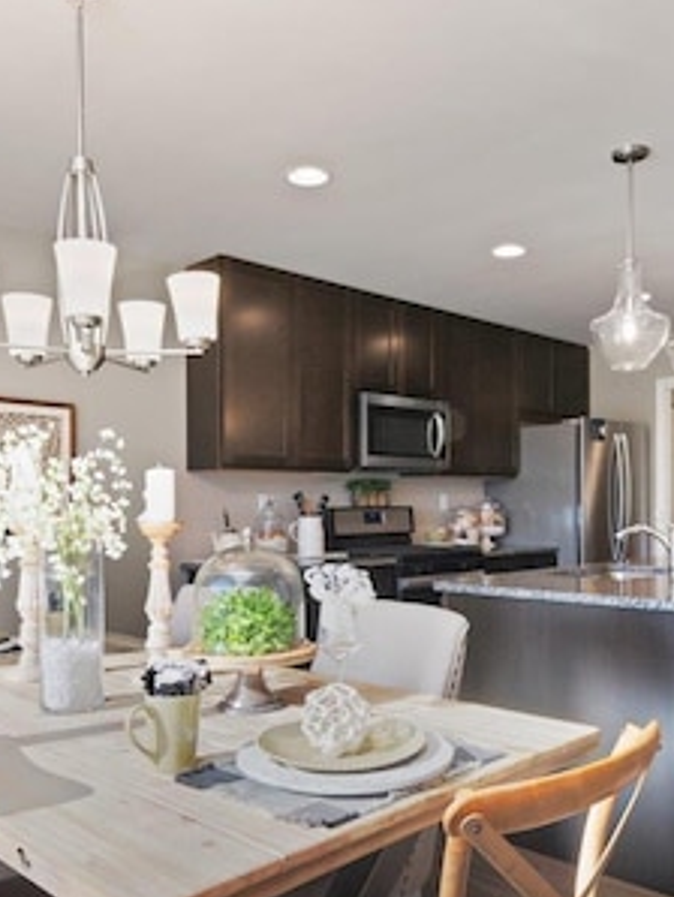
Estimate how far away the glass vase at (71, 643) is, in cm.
184.5
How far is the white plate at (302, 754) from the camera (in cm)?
146.0
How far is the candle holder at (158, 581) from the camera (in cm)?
214.3
